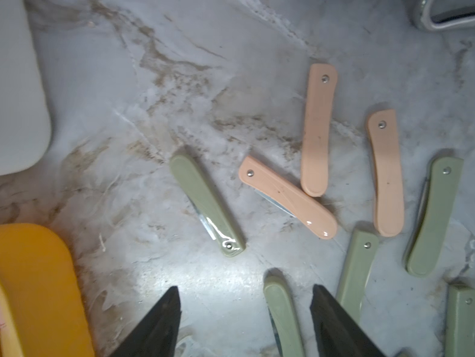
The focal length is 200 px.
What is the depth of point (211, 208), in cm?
17.8
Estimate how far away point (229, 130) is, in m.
0.179
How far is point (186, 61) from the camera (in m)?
0.173
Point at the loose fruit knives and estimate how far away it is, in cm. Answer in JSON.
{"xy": [317, 129], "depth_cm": 16.5}
